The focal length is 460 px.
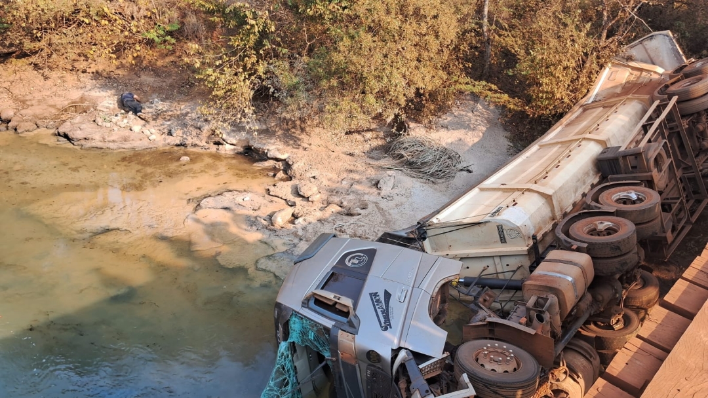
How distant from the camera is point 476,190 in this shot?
24.6 ft

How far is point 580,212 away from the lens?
5.55 metres

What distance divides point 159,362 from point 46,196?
19.6 feet

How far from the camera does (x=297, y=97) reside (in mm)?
11445

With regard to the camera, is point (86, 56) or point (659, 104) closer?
point (659, 104)

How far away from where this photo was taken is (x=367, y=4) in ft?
34.2

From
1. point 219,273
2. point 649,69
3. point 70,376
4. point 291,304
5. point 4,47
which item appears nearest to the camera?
point 291,304

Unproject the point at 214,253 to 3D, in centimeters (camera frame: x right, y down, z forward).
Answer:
(-243, 95, 803)

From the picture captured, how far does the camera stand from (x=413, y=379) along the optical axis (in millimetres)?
3627

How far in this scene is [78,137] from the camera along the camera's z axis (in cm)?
1242

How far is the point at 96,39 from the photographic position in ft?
49.0

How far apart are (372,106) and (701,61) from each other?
21.9ft

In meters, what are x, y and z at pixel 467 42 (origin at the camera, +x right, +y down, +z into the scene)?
(3.18, -4.42, 12.98)

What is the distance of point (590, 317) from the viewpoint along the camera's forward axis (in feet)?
17.0

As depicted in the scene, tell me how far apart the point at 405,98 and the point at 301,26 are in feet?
10.2

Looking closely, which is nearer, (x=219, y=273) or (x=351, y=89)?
(x=219, y=273)

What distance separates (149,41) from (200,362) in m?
13.9

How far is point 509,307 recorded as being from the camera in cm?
536

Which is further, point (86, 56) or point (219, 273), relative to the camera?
point (86, 56)

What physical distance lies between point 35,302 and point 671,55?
13374 mm

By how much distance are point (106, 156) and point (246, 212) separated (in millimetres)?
5311

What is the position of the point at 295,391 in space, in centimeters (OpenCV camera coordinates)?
(-62, 202, 483)

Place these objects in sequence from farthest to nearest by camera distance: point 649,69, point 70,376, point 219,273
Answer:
point 649,69
point 219,273
point 70,376
